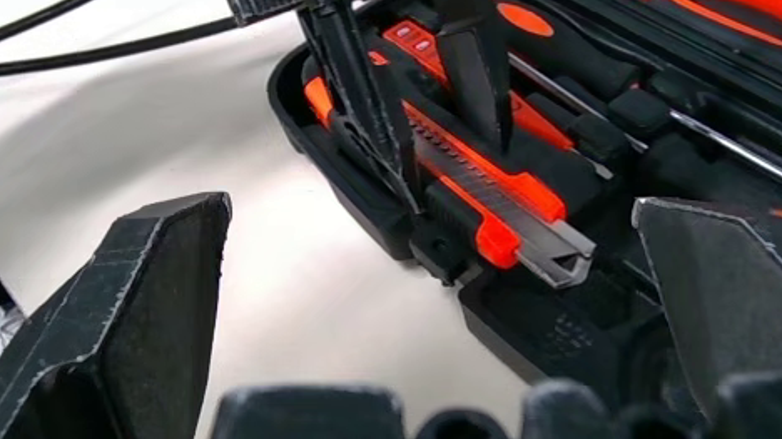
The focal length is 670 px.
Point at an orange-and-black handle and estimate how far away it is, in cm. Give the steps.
Position in the image: (543, 39)
Edge pixels: (543, 73), (573, 28)
Apparent size = √((573 − 543)² + (73 − 28)²) = 54 px
Actual size ≈ 2.4 cm
Distance from the camera = focal length × actual size / apparent size = 670 × 2.4 / 54 = 29.8 cm
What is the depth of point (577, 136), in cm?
24.6
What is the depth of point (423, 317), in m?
0.23
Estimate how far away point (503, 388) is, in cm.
21.1
